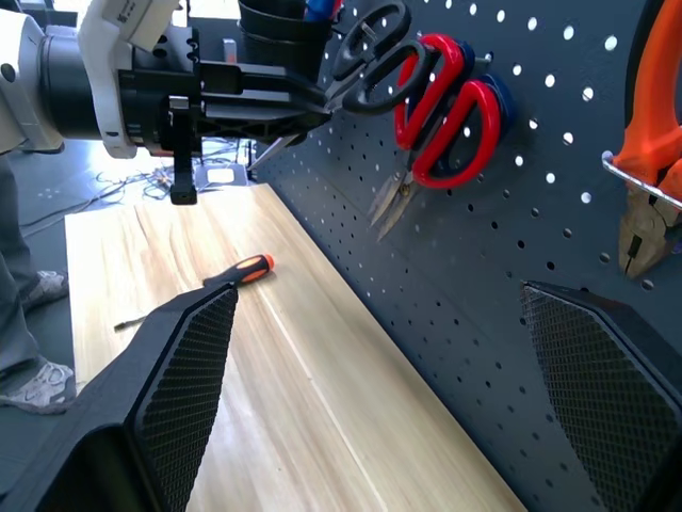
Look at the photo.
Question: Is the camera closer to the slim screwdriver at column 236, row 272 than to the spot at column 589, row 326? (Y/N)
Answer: N

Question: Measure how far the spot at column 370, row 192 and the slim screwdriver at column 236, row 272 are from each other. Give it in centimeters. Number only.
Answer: 18.3

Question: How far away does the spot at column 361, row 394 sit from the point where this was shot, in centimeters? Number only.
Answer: 38.7

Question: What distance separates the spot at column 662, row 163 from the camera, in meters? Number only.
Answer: 0.152

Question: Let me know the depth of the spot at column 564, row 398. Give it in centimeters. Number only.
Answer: 8.6

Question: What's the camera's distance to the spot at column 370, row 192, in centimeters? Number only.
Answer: 41.3

